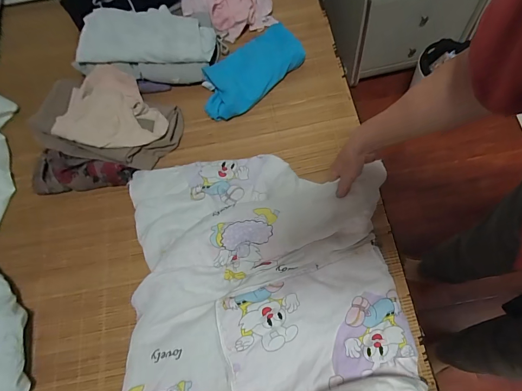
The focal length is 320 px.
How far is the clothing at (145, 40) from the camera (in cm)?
88.4
